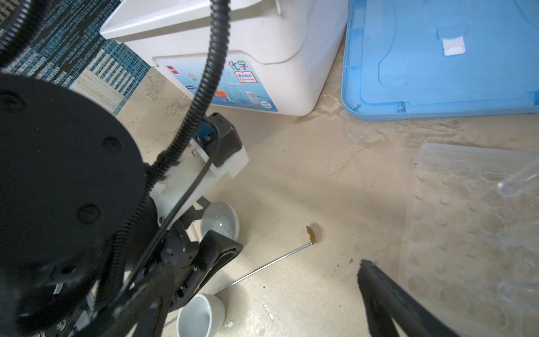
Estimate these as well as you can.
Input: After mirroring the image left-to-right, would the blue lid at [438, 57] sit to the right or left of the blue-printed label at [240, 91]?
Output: left
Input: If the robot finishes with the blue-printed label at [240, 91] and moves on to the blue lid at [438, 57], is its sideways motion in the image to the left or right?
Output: right
